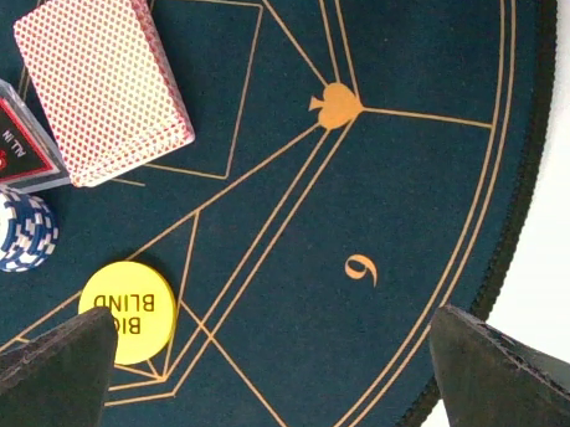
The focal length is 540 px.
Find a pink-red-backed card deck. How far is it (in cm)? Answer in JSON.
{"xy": [87, 37], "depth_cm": 26.4}
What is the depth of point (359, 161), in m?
0.248
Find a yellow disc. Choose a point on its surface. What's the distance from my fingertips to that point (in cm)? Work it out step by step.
Where the fingertips would meet: at (270, 319), depth: about 14.9 cm
Yellow disc: at (127, 288), depth: about 26.3 cm
Forward = object depth - fingertip depth = 26.3 - 14.9 = 11.4 cm
Right of the fingertips: about -7.1 cm
Down from the fingertips: about -0.2 cm
Total distance = sqrt(forward^2 + right^2 + down^2) = sqrt(11.4^2 + (-7.1)^2 + (-0.2)^2) = 13.4 cm
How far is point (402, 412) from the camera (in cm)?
23.7
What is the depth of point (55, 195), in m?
0.280
